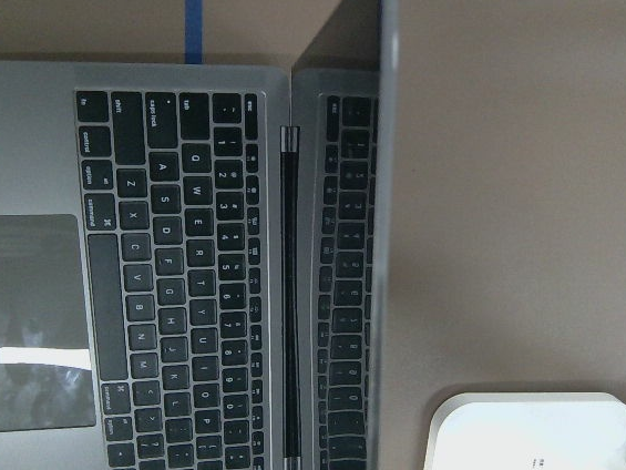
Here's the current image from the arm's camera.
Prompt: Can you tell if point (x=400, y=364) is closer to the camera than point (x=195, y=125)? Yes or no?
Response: no

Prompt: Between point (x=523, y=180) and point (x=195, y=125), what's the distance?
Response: I'd say 21.9 cm.

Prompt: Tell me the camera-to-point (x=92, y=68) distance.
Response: Roughly 28.6 cm from the viewpoint.

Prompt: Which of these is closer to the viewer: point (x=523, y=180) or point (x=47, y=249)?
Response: Point (x=47, y=249) is in front.

